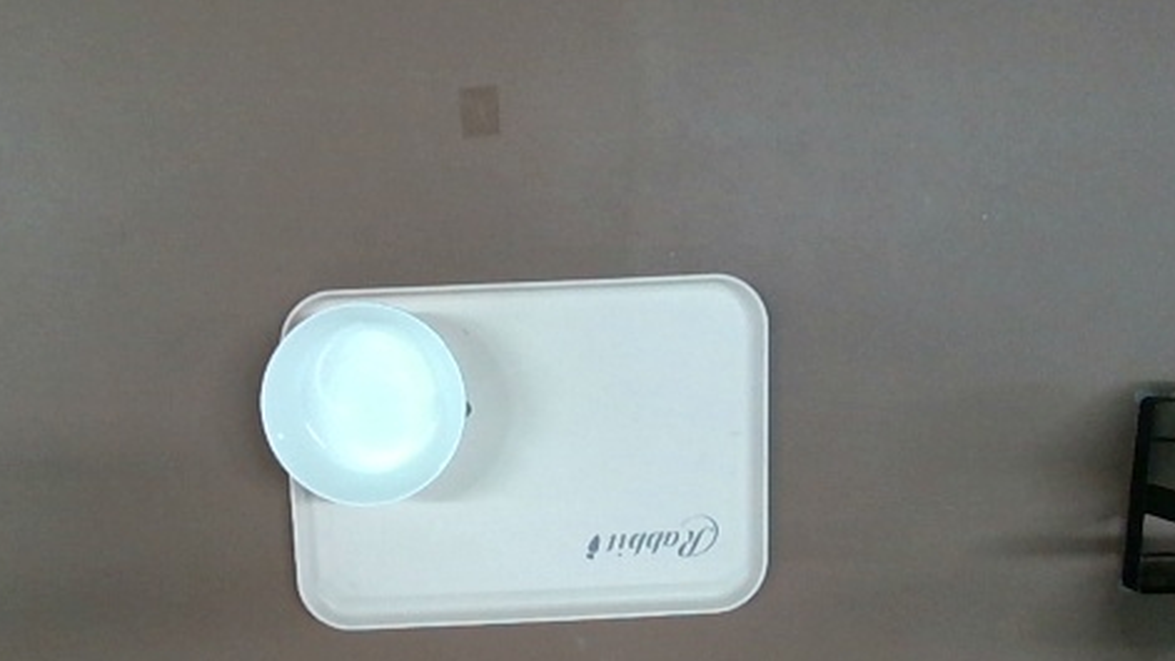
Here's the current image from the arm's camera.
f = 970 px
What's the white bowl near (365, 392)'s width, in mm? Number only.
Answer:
120
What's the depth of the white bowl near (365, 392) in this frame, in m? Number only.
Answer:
0.598
